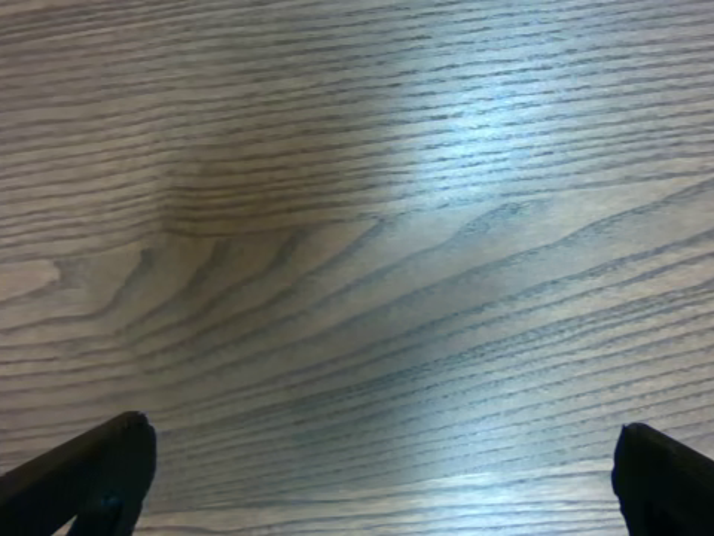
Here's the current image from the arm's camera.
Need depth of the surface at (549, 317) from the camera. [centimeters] Roughly 19.5 centimeters from the viewpoint.
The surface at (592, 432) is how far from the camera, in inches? 8.1 inches.
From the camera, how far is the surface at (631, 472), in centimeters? Maybe 8.6 centimeters.
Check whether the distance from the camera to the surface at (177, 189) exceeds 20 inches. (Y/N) N
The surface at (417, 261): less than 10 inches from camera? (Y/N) Y
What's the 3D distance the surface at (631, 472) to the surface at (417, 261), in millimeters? roughly 117 millimeters
